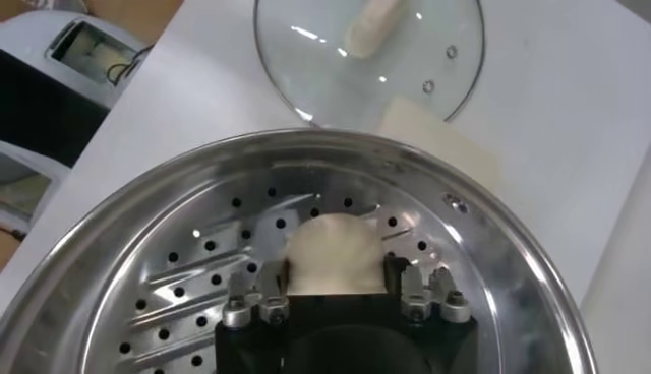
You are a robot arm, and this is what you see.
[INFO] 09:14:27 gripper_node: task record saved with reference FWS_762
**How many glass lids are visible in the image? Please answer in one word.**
One

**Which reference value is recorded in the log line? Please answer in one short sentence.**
The recorded reference value is FWS_762.

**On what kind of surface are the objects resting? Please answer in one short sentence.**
The objects are resting on a plain white surface.

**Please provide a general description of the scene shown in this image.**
A black gripper holds a pale, rounded object over a shiny metal steamer pan with holes in its base. A clear glass lid with a metal rim lies beyond the pan on a white surface. Part of some white and black equipment is visible at the upper left.

**camera to the point at column 117, row 22 distance pls
Reply in plain English.**
The depth is 1034 millimetres.

**i need the depth for the point at column 71, row 151
Reply in plain English.**
782 millimetres or so.

**Report the depth value at the perforated tray @ column 204, row 267. Reply in plain English.**
Estimated at 226 millimetres.

**Looking at this photo, is the point at column 420, row 37 or the point at column 220, row 279 farther from where the picture was taken? Reply in plain English.**
The point at column 420, row 37 is further.

